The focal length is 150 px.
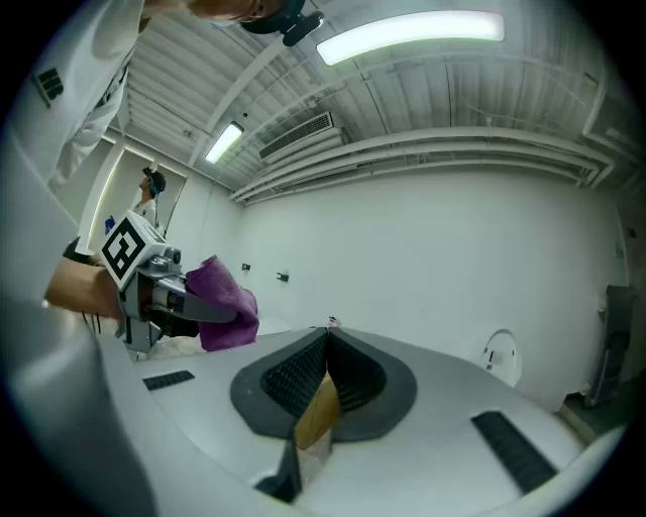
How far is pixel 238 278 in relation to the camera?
303.6 cm

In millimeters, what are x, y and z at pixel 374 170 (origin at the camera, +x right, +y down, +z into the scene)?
(633, -1068, 1730)

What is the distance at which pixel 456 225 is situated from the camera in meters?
1.160

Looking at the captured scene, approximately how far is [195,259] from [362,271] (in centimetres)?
351.9

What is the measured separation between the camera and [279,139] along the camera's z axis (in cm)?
170.8

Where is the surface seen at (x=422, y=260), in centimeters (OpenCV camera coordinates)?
(91.3, 4.8, 128.7)

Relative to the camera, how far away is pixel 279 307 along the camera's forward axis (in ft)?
7.027

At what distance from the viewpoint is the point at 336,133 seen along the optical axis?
1448 mm

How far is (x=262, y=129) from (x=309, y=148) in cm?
81.2

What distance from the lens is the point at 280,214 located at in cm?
269.4

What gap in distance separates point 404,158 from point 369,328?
75.08 inches

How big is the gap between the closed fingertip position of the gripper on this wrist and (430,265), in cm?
149.1

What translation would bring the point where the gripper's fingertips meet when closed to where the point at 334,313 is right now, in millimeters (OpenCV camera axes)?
(118, 605, 1539)

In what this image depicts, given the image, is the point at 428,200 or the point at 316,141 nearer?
the point at 428,200

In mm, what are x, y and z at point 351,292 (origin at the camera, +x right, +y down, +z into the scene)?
(291, 402, 1599)

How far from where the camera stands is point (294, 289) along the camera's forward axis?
81.33 inches

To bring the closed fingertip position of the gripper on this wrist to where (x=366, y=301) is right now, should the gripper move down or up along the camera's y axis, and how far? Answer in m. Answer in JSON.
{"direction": "down", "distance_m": 0.420}

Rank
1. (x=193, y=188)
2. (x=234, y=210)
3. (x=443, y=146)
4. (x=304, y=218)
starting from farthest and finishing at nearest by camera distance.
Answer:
(x=234, y=210) > (x=193, y=188) > (x=304, y=218) > (x=443, y=146)

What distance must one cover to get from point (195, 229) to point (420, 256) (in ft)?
13.602

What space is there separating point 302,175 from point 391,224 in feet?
4.743

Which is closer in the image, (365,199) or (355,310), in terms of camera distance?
(355,310)

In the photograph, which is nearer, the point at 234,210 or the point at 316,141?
the point at 316,141

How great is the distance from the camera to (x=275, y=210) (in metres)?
2.832

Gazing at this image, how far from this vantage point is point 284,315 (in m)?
2.056

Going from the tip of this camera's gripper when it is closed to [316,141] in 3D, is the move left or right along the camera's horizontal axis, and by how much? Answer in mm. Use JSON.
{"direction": "left", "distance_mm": 94}

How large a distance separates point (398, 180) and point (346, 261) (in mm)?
1139

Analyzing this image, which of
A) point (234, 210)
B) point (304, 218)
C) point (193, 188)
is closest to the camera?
point (304, 218)
